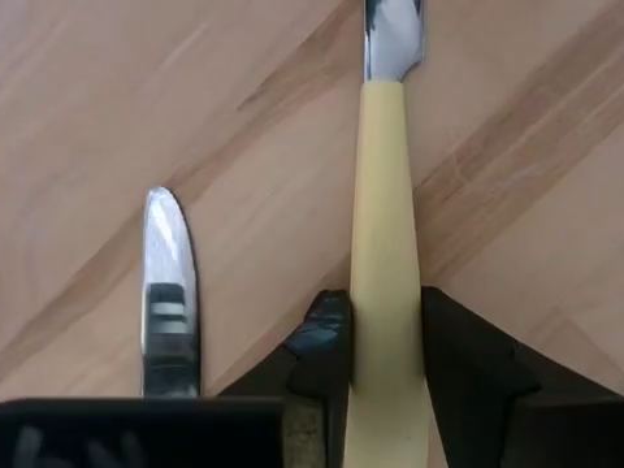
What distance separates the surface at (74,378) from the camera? 11.1 cm
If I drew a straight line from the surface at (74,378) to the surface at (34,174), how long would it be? 5.3 cm
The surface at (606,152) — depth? 9.1 cm
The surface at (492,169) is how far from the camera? 9.5 cm
